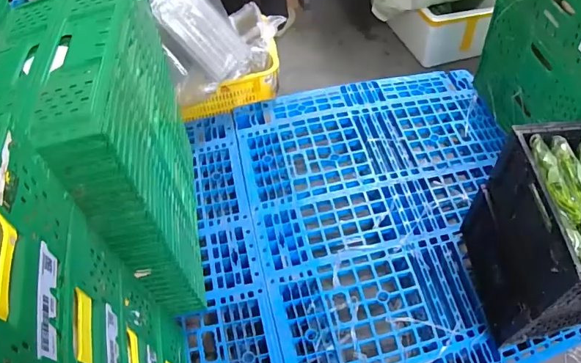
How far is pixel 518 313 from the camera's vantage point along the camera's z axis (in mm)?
955

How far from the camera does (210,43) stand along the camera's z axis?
144.0cm

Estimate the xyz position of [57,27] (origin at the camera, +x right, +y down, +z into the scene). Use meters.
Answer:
(-0.540, -0.354, 0.892)

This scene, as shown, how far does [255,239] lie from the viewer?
4.385 ft

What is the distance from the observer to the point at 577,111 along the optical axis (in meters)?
1.096

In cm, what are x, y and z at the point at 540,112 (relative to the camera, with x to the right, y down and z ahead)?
(81.2, -22.9, 129.4)

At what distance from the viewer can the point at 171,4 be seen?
1364 mm

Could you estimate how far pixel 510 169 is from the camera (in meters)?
0.966

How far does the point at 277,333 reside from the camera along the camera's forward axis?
3.862 feet

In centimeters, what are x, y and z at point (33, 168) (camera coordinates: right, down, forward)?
(-35.7, -2.0, 55.2)

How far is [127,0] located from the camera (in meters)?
0.915

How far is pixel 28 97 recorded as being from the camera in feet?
2.529
